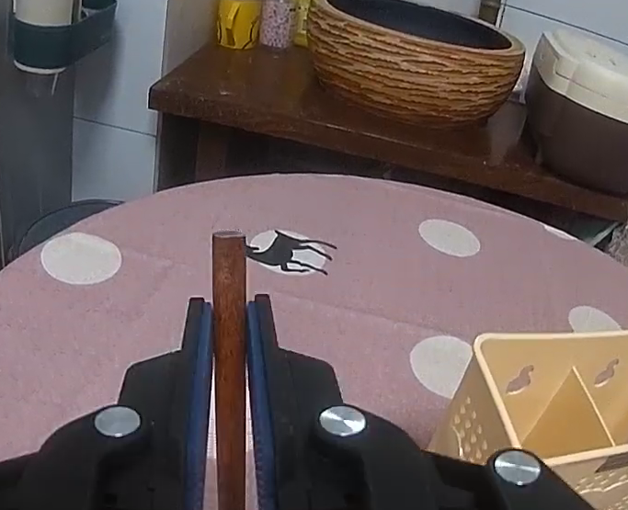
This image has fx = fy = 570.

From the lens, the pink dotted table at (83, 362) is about 0.37 meters away.
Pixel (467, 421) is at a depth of 0.24 meters.
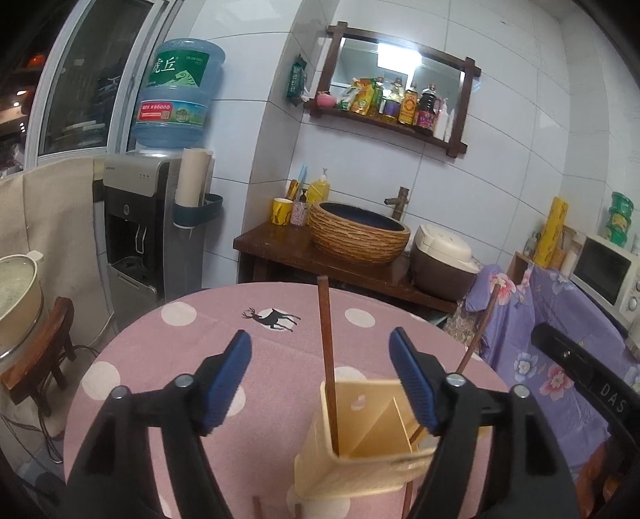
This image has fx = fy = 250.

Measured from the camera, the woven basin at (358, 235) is 0.74 meters away.
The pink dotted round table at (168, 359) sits 0.30 meters from the camera.
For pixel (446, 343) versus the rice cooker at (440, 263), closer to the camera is pixel (446, 343).
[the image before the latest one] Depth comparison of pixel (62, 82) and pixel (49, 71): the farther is pixel (62, 82).
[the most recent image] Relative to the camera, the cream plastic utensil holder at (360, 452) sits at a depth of 0.21 meters.
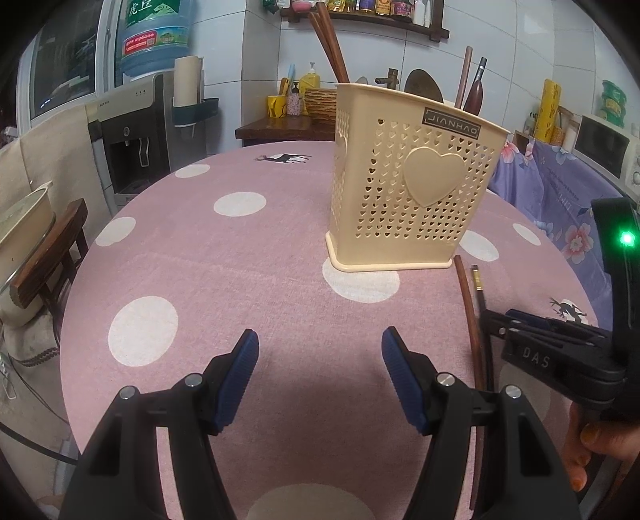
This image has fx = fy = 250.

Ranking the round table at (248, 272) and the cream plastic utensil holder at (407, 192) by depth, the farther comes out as the round table.
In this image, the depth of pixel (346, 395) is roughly 0.14 meters.
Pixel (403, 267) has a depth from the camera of 0.23 meters.
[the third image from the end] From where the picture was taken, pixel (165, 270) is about 0.47 meters away.
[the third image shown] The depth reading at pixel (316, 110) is 0.73 meters.
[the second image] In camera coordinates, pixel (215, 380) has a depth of 0.07 meters.
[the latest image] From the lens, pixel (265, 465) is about 0.10 meters away.
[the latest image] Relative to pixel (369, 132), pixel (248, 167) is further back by 0.27 meters.
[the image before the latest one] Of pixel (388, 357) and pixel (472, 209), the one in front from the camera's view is pixel (388, 357).
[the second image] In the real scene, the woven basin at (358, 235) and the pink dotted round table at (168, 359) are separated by 0.61 meters, point to point.
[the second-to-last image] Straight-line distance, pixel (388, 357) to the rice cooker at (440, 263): 0.38 meters.
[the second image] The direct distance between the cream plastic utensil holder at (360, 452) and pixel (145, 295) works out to 0.80 meters.
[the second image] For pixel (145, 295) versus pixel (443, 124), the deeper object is pixel (443, 124).
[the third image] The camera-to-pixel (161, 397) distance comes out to 0.06 meters.
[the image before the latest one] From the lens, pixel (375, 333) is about 0.50 meters away.
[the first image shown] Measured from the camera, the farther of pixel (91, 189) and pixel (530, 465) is pixel (91, 189).
